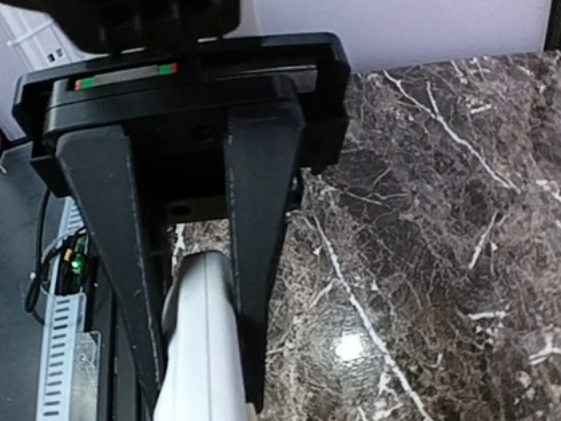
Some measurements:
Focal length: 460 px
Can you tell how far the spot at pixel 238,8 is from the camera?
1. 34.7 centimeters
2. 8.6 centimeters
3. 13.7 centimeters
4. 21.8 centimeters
2. 8.6 centimeters
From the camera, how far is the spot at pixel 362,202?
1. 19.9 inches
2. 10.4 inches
1. 19.9 inches
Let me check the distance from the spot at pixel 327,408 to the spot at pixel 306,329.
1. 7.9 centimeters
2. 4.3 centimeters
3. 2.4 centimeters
1. 7.9 centimeters
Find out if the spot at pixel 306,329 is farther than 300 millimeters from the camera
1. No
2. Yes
2. Yes
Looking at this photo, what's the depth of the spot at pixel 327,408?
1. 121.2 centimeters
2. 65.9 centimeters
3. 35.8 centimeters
3. 35.8 centimeters
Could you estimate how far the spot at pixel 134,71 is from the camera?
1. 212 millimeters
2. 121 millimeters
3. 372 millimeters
2. 121 millimeters
